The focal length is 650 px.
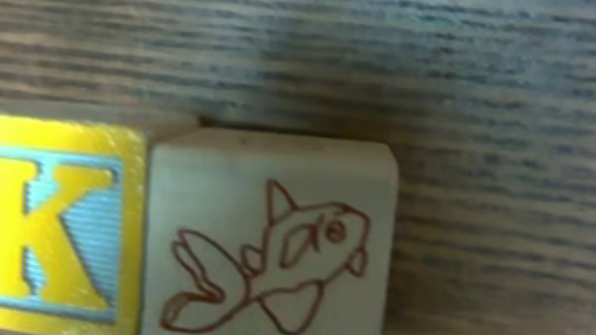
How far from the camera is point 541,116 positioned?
0.345 feet

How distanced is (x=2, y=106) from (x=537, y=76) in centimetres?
9.0

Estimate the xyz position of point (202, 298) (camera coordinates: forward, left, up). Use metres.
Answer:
(0.080, 0.012, -0.016)

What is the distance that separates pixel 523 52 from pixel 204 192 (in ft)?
0.183

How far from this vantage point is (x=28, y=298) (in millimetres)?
83

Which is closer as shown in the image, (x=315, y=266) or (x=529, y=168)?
(x=315, y=266)

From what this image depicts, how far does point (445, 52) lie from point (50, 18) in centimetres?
6.6

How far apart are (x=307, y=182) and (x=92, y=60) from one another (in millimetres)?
53

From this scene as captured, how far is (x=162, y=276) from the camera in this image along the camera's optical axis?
80 mm

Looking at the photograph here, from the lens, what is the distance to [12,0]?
10.9 cm

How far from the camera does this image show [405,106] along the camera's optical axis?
0.106m

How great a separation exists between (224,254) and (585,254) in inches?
2.38

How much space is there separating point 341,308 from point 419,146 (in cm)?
3.7

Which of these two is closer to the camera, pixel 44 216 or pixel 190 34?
pixel 44 216

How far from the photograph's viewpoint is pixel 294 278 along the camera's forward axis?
0.259 ft

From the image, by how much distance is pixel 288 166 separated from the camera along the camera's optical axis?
0.255ft

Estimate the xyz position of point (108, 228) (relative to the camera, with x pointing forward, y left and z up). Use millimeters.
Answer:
(80, 24, -8)

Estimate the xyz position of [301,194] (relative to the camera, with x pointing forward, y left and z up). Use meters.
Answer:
(0.078, 0.000, -0.003)

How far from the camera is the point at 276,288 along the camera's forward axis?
7.9cm

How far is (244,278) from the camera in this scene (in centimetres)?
7.9

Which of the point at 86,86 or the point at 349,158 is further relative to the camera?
the point at 86,86
